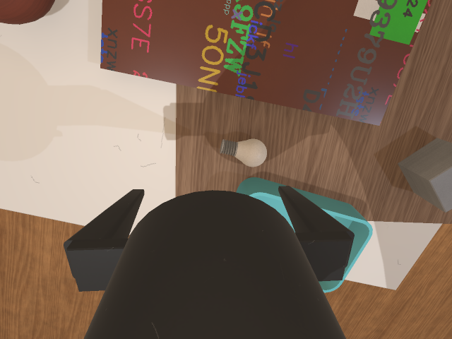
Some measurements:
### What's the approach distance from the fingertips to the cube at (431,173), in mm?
35mm forward.

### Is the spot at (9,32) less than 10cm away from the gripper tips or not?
no

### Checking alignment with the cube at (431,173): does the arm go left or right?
Right, as far as I can tell.

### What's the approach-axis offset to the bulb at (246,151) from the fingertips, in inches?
Looks like 1.9in.

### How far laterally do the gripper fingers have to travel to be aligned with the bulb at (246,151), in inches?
For the bulb at (246,151): 1.0in to the right.

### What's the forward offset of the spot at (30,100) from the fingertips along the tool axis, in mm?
Roughly 68mm.

